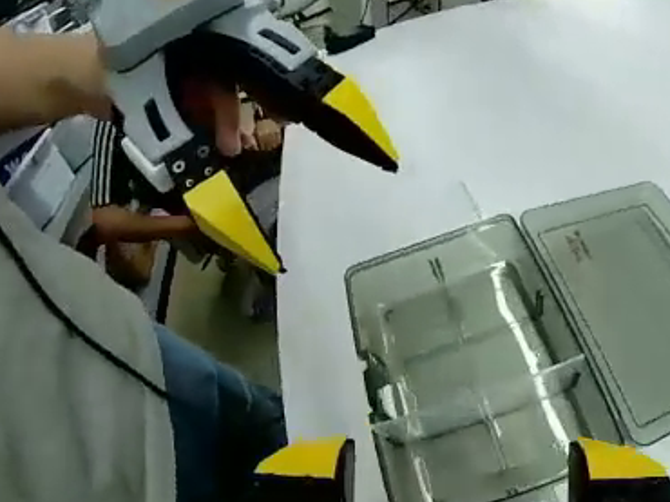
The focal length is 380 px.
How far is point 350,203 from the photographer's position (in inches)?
14.51

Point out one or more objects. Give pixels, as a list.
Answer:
- transparent divider strip (464, 403)

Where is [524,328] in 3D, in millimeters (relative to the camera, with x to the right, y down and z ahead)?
(120, 51, 221)

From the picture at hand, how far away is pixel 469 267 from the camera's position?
0.853ft

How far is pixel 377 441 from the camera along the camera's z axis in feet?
0.579

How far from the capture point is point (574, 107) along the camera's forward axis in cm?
33.4

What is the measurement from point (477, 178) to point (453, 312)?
138 mm

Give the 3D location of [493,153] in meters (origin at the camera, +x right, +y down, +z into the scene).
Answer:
(0.147, -0.096, 0.334)

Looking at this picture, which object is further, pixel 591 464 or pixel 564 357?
pixel 564 357

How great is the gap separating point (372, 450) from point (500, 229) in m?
0.166

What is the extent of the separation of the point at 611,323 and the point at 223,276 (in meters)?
1.552

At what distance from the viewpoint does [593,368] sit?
15.0 centimetres

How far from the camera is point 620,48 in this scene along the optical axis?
15.09 inches

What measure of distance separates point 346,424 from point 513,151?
0.281 metres

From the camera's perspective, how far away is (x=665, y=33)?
14.92 inches

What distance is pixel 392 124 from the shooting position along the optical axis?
0.431 metres

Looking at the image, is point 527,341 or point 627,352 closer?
point 627,352

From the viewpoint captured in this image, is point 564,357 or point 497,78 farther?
point 497,78
